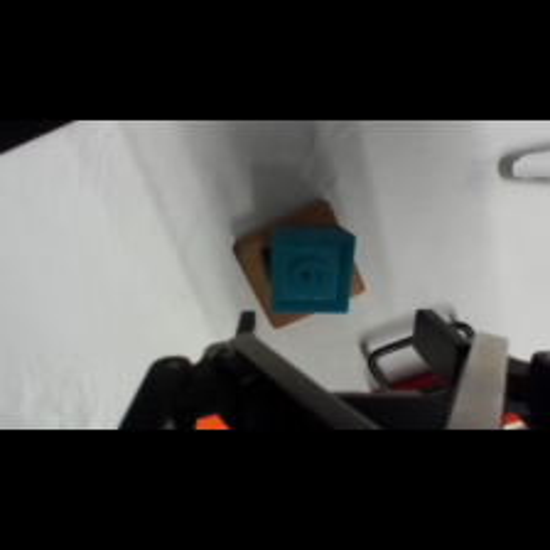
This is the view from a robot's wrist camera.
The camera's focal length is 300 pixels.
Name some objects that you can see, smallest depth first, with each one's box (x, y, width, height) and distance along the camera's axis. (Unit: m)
teal plastic cube: [270, 226, 86, 88]; 0.196 m
brown wooden coaster: [233, 199, 133, 130]; 0.246 m

